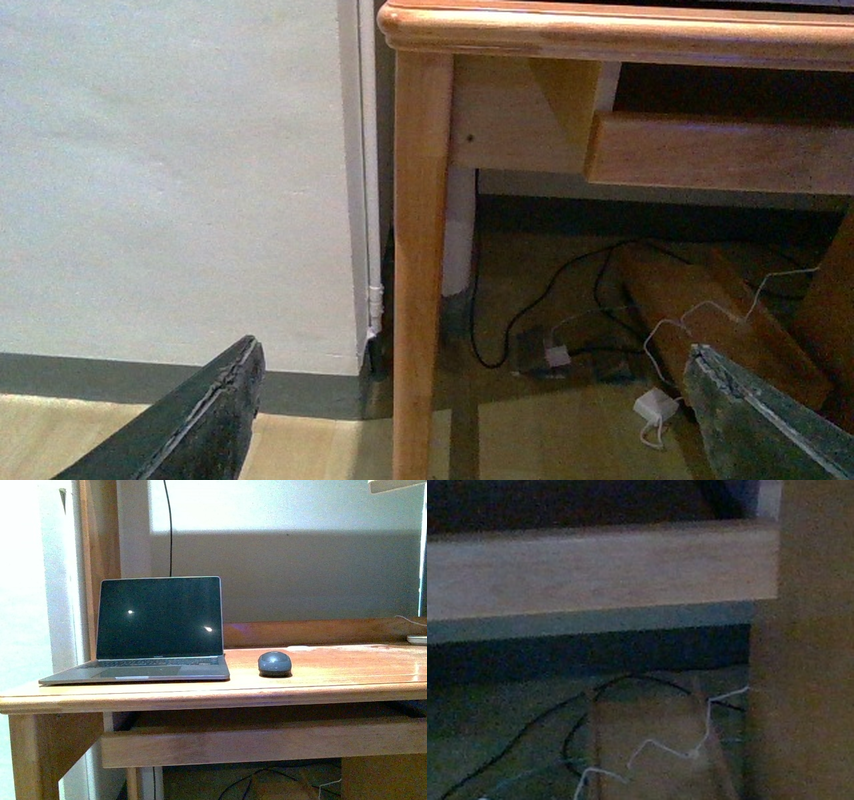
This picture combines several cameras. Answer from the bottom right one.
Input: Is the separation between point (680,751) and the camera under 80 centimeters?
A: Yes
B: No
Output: B
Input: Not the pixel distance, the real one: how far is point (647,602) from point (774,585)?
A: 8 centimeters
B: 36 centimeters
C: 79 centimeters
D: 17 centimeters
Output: A
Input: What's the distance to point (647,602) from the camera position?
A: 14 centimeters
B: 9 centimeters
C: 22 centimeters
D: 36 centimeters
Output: D
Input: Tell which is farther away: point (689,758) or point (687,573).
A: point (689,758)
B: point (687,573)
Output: A
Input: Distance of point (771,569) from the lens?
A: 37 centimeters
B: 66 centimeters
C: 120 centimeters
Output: A
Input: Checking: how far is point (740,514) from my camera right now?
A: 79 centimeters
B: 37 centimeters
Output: B
